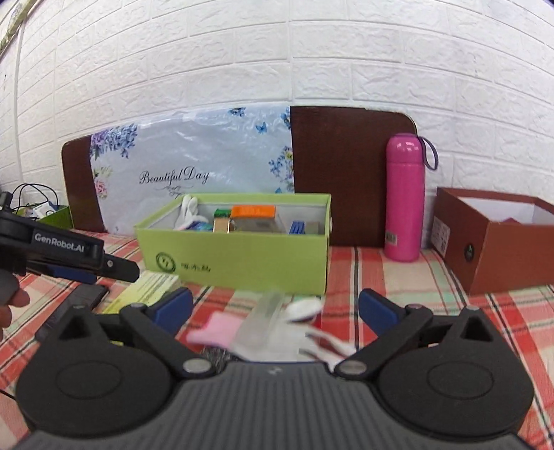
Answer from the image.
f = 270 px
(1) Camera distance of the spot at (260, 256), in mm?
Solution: 326 mm
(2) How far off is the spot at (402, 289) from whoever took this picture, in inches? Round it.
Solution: 13 in
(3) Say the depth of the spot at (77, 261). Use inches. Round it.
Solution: 5 in
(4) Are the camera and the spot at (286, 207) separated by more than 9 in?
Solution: yes
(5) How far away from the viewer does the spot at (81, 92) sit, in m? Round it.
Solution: 0.49 m
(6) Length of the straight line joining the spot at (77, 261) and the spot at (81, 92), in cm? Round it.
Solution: 65 cm
